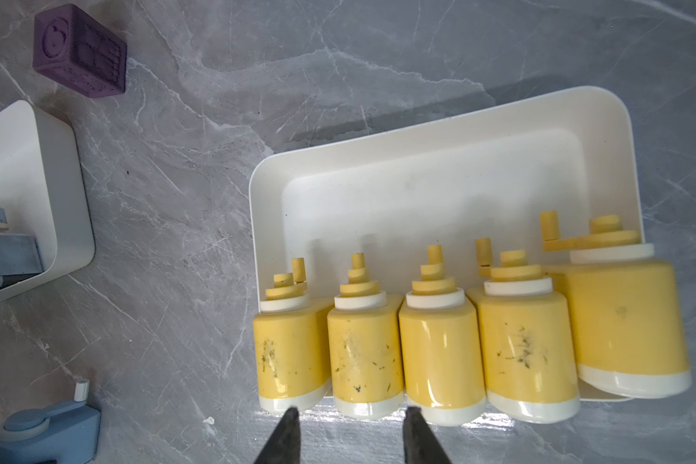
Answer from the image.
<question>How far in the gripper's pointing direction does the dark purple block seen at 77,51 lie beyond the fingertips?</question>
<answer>292 millimetres along the approach axis.</answer>
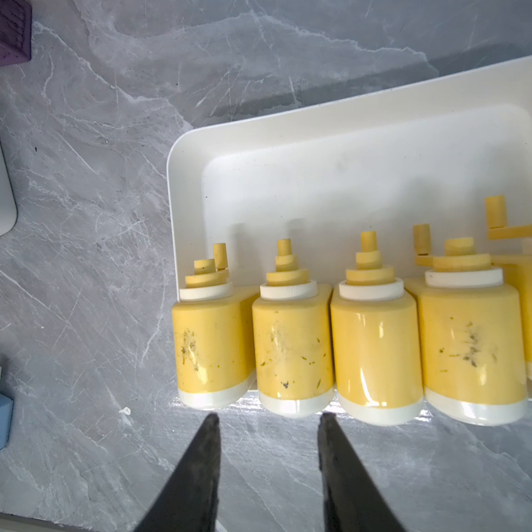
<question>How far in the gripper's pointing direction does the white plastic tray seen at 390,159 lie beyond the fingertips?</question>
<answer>174 millimetres along the approach axis.</answer>
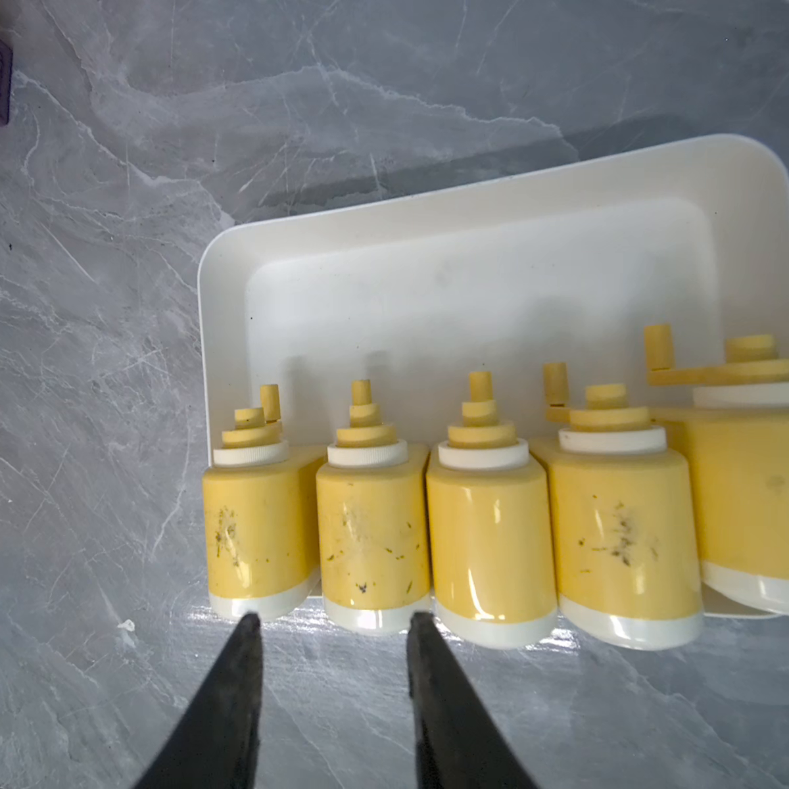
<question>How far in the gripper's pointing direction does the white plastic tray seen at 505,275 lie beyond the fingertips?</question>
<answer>180 millimetres along the approach axis.</answer>
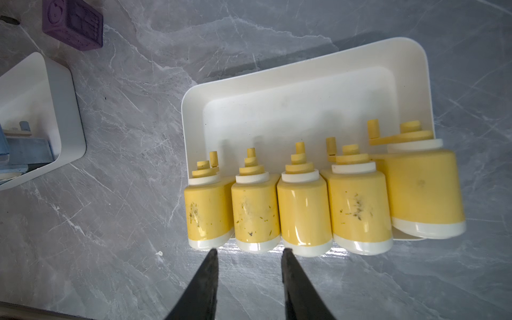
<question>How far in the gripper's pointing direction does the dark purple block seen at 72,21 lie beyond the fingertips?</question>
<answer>281 millimetres along the approach axis.</answer>
